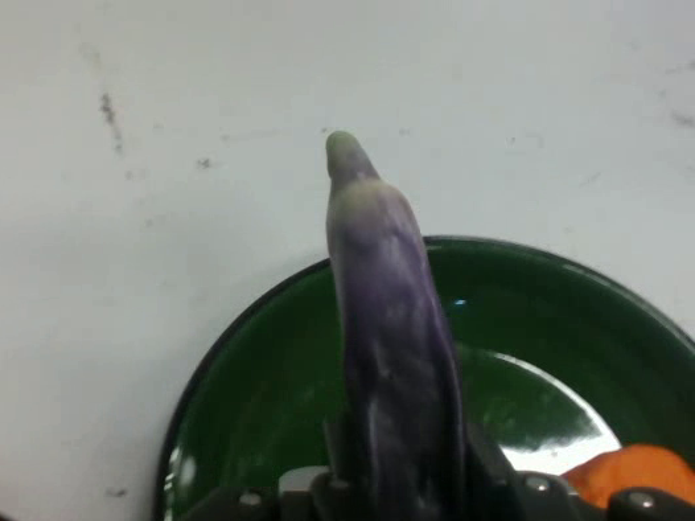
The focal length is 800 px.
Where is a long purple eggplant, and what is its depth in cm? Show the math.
Position in the image: (402, 377)
Edge pixels: (345, 361), (454, 350)
Span in pixels = √((454 - 345)² + (361 - 350)²) = 110 px
True span ≈ 2.1 cm
Depth = focal length · true span / span in pixels = 800 · 2.1 / 110 = 15.3 cm
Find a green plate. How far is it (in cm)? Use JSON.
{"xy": [576, 369], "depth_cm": 32.4}
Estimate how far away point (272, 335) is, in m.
0.307
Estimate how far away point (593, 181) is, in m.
0.371
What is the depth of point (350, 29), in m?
0.416
